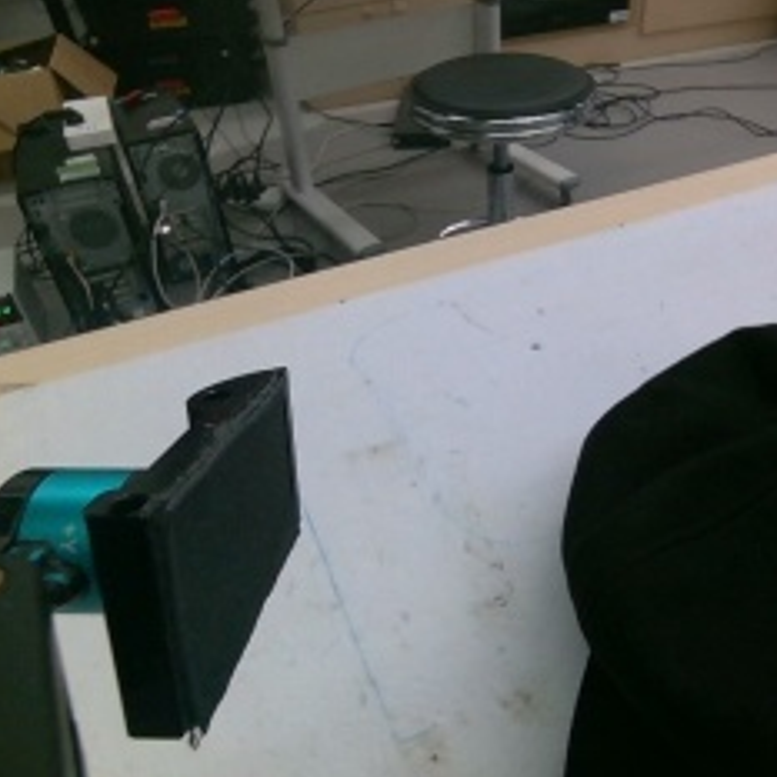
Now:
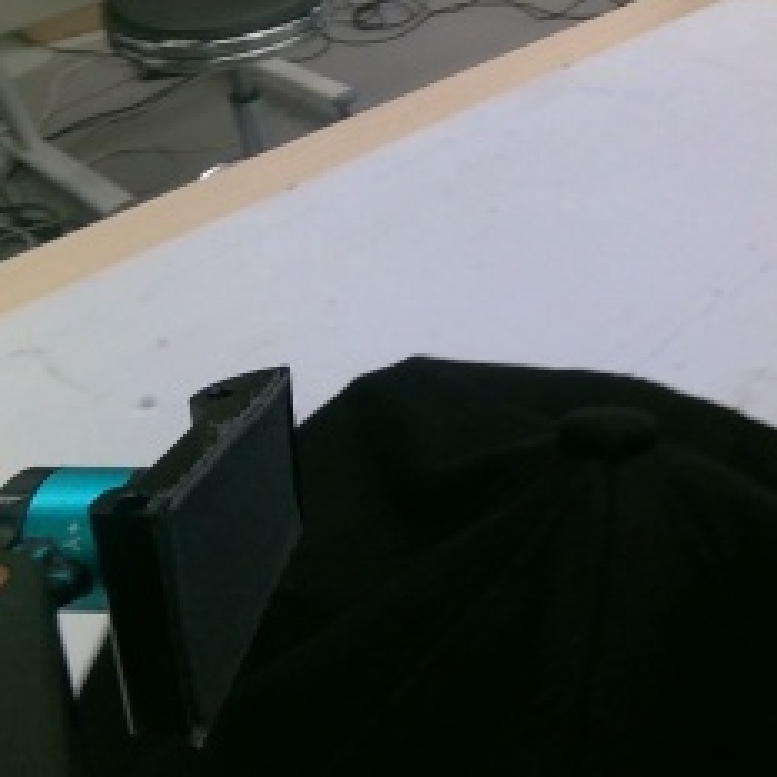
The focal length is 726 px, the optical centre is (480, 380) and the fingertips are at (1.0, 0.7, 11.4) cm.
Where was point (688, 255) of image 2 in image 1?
out of view
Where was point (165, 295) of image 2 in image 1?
[535, 286]
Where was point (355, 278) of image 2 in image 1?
[677, 293]
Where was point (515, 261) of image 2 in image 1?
out of view
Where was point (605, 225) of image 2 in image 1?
out of view
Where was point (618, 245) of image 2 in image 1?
out of view
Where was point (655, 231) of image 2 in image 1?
out of view
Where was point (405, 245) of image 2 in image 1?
[714, 277]
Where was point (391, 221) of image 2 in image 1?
[701, 260]
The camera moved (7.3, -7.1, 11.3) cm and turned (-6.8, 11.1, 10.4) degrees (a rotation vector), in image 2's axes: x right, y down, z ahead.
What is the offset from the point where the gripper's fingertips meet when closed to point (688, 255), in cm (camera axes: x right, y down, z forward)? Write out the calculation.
Match in image 1: out of view, so can't triangulate
Depth by eye ≈ 32.5 cm
Right of the camera = (x − centre x) × depth / focal length = (688 − 480) × 32.5 / 726 = 9.3 cm
Down from the camera = (y − centre y) × depth / focal length = (255 − 380) × 32.5 / 726 = -5.6 cm
From the fingertips = (right, down, depth) − fingertips = (9.3, -5.6, 32.5) − (1.0, 0.7, 11.4) = (8.3, -6.3, 21.1) cm
If I closed now, would that point be between the fingertips? no
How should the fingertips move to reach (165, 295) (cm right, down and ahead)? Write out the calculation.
Match in image 1: (535, 286)
Lens distortion: small
With the camera's turn undone = (535, 286) rotated by (6.8, -11.1, -10.4) degrees = (368, 200)
Parallax in x = 368 − 165 = 203 px
Pixels from centre = 368 − 480 = -112 px
Depth = (focal length × move right − pixels from centre × move ahead) / parallax = (726 × 7.3 − (-112) × 11.3) / 203 = (5299.8 − (-1265.6)) / 203 = 6565.4 / 203 = 32.3 cm
Right of the camera = (x − centre x) × depth / focal length = (165 − 480) × 32.3 / 726 = -14.0 cm
Down from the camera = (y − centre y) × depth / focal length = (295 − 380) × 32.3 / 726 = -3.8 cm
From the fingertips = (right, down, depth) − fingertips = (-14.0, -3.8, 32.3) − (1.0, 0.7, 11.4) = (-15.0, -4.5, 20.9) cm
If I closed now, would that point be between the fingertips? no
